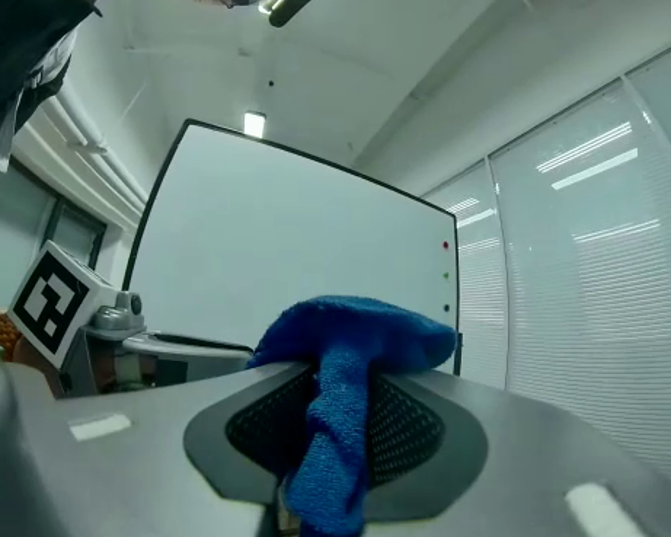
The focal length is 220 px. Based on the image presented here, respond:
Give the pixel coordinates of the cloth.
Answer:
[345,351]

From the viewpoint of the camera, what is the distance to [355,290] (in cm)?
72.2

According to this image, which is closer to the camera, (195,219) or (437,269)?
(195,219)

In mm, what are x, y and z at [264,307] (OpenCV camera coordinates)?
(-200, 111, 604)

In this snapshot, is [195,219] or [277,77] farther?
[277,77]

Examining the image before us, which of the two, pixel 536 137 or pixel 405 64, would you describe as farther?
pixel 405 64

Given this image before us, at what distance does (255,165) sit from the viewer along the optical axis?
635 mm

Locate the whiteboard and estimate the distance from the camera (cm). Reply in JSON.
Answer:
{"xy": [288, 248], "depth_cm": 65.2}

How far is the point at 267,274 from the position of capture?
2.028ft

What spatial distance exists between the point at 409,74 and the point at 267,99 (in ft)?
4.839

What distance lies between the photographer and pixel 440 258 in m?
0.906

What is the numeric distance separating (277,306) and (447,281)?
28.35 inches

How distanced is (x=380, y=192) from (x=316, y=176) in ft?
0.860

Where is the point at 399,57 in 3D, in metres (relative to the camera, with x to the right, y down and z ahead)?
(0.532, -1.797, 1.372)

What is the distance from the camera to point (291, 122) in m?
2.239

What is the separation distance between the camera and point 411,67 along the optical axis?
1439 mm

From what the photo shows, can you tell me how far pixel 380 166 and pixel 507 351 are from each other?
2484 millimetres

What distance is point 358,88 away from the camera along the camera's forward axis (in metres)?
1.745

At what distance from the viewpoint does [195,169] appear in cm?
56.1
